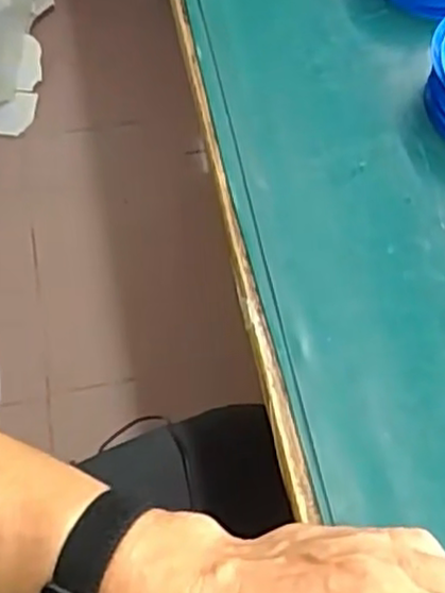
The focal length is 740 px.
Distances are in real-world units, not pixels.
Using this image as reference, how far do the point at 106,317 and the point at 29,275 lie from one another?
0.515 ft

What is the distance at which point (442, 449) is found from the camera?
1.228ft

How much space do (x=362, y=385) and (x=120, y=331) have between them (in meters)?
0.931

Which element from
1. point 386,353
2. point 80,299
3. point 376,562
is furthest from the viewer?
point 80,299

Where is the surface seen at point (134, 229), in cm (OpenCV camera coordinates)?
(-15.5, -12.2, 136.8)

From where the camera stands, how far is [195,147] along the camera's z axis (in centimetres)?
138.1

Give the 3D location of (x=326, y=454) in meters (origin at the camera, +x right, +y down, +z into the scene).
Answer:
(0.054, 0.082, 0.377)

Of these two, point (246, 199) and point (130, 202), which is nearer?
point (246, 199)

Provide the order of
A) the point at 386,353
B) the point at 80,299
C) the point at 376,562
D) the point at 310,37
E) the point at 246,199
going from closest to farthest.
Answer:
the point at 376,562 → the point at 386,353 → the point at 246,199 → the point at 310,37 → the point at 80,299

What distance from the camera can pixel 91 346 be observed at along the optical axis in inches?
49.69

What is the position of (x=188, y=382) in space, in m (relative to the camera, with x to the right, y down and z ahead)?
(-0.051, 0.137, 1.201)

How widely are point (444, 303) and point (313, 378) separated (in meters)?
0.088

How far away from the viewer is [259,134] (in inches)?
18.00

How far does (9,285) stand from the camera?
1.325 m

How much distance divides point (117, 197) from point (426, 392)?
1064 millimetres

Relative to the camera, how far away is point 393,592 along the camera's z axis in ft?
0.984

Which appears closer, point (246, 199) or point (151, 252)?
point (246, 199)

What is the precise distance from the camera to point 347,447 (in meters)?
0.377

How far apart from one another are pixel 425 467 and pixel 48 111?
1.191 m

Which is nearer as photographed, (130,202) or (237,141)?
(237,141)

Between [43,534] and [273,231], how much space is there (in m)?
0.201

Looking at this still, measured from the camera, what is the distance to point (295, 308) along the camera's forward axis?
1.336ft

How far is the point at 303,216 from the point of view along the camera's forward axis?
433 millimetres
